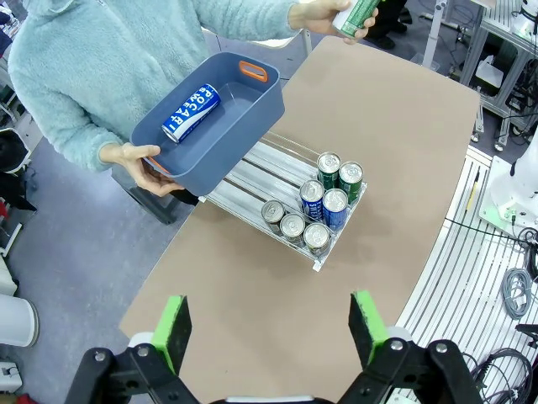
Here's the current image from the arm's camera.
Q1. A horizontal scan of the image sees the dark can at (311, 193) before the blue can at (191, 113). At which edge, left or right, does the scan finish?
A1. left

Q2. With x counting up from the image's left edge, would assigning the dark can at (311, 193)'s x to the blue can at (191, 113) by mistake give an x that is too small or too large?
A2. too large

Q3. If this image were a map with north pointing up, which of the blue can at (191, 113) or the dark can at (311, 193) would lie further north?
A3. the blue can

